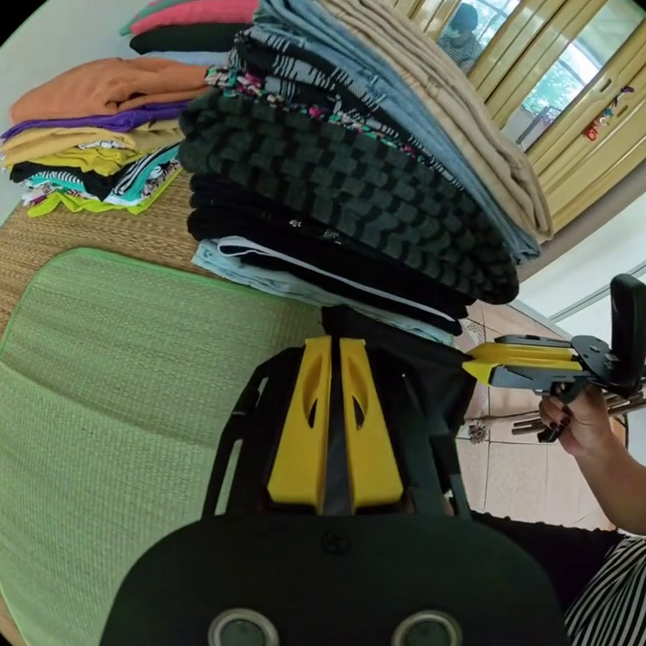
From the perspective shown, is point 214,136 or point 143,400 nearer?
point 214,136

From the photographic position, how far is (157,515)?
0.15 m

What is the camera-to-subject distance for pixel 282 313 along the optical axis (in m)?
0.26

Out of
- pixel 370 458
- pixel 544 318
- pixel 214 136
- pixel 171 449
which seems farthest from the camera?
pixel 544 318

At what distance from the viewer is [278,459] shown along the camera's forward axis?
6.6 centimetres

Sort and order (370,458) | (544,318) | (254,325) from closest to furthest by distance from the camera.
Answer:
(370,458)
(254,325)
(544,318)

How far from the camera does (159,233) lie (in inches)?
10.08

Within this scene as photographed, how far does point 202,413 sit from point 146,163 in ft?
0.92

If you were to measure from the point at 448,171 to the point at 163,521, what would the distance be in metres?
0.34

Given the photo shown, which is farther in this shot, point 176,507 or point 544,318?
point 544,318

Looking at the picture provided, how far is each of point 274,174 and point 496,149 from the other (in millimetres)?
149

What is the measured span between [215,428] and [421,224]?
0.23 m

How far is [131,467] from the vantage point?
160 millimetres

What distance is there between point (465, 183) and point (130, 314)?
0.994ft

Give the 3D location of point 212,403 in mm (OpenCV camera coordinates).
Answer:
(-97, 68, 203)

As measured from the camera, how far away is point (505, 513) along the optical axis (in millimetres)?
674

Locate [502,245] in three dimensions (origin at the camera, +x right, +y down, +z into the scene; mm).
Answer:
(143, -66, 172)

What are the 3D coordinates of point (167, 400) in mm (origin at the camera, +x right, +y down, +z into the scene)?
(-137, 64, 193)

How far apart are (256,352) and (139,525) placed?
195 millimetres

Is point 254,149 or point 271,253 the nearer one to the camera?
point 254,149

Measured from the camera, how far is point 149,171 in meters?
0.23

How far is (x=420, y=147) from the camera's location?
0.13 metres

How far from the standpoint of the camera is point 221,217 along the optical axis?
19.7 centimetres
